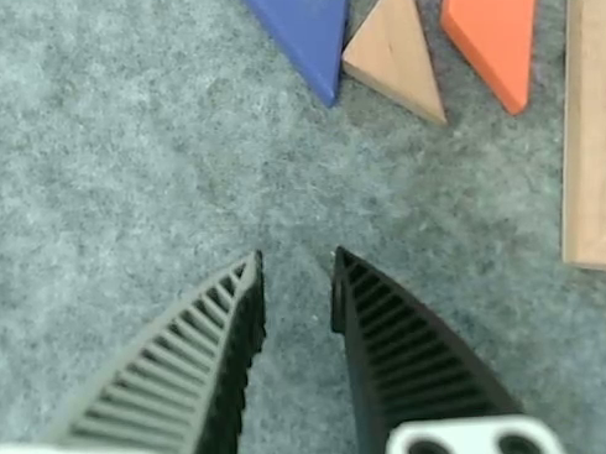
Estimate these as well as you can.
**I'd like the distance from the camera to point (x=99, y=229). Report lengths in m.**
0.154 metres

**is point (x=94, y=266) further away than 0.07 metres from cam
Answer yes or no.**
yes

**Tell me the distance from the viewpoint to point (x=464, y=175). Report lengths in m.**
0.155 metres

**Could you figure out which of point (x=588, y=412) and point (x=128, y=369) is farther away?**
point (x=588, y=412)

**Estimate the camera's range to point (x=575, y=160). Report lengths in m.**
0.151 metres

**What's the range from the camera to point (x=63, y=291), in m?**
0.151 metres

